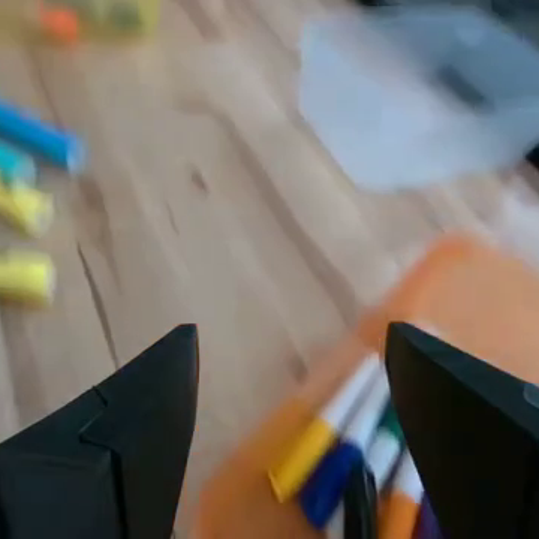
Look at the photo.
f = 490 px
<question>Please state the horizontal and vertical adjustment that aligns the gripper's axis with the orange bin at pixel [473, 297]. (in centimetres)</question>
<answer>The in-plane displacement from the gripper axis to the orange bin at pixel [473, 297] amounts to 11.7 cm to the right and 6.1 cm down.</answer>
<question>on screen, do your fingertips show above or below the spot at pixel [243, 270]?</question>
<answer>In the 2D image, the fingertips are below the spot at pixel [243, 270].</answer>
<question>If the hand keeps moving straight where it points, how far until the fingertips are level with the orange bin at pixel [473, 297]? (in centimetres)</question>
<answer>In the pointing direction, the distance still to close between the jaws and the orange bin at pixel [473, 297] is 16.8 cm.</answer>
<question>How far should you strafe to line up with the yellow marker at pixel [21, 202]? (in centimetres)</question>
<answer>Measured sideways from the fingers, the position of the yellow marker at pixel [21, 202] is 13.6 cm to the left.</answer>
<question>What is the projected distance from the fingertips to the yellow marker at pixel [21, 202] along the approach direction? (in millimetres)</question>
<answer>The gripper's remaining advance to be level with the yellow marker at pixel [21, 202] is 158 mm.</answer>
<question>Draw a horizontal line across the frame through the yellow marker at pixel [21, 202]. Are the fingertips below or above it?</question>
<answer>In the frame, the fingertips are below the yellow marker at pixel [21, 202].</answer>
